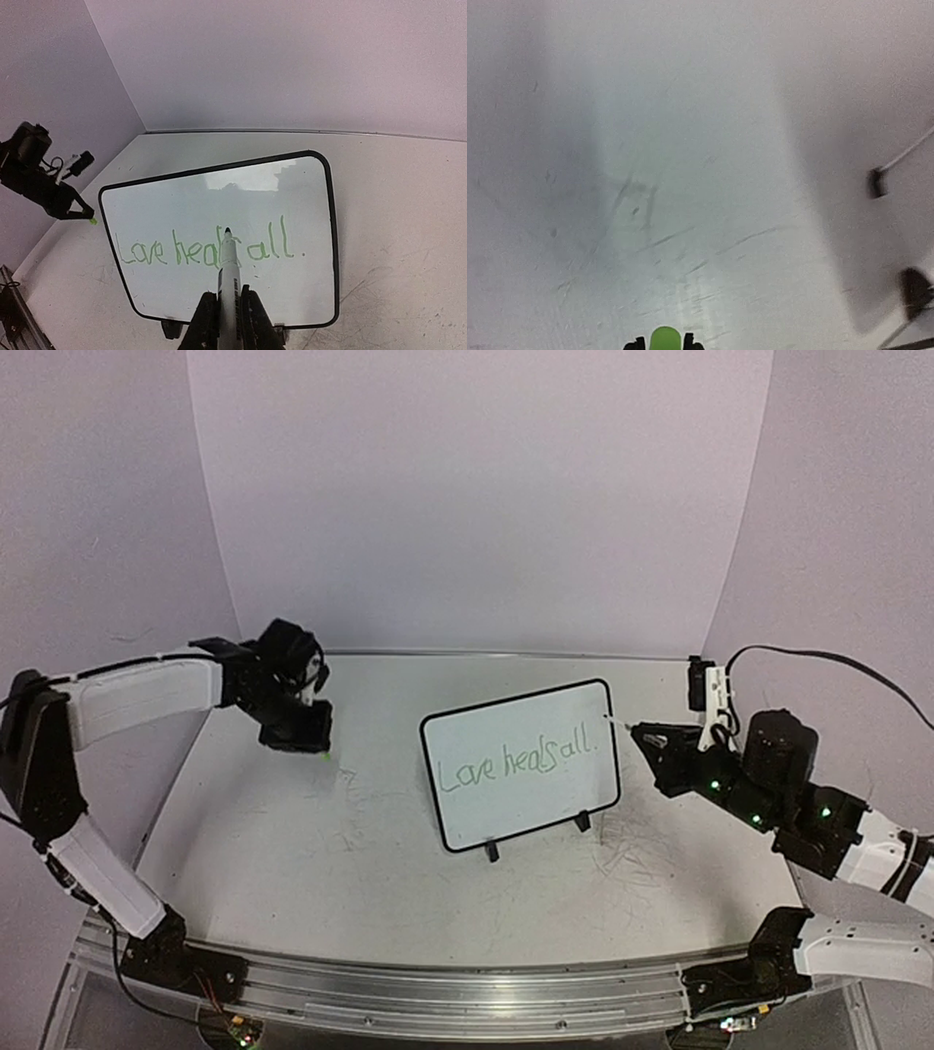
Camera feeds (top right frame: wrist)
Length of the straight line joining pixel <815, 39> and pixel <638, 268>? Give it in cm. 24.1
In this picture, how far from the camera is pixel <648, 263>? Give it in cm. 22.2
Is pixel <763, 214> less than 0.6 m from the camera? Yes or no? yes
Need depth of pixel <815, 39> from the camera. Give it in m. 0.271
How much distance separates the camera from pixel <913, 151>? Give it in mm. 291
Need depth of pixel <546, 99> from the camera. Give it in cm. 21.4
